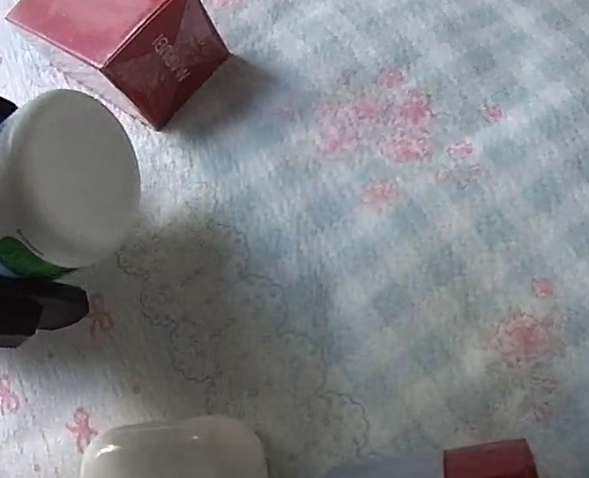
the point at (123, 447) range from camera (centimetres): 13.5
camera range to the point at (64, 218) (centimetres): 13.0
measured depth of the point at (419, 127) (centimetres): 16.4
distance camera to the point at (175, 56) (centimetres): 18.0
the point at (162, 60) depth value (centimetres): 17.7
the point at (143, 356) distance to camera (centimetres): 15.9
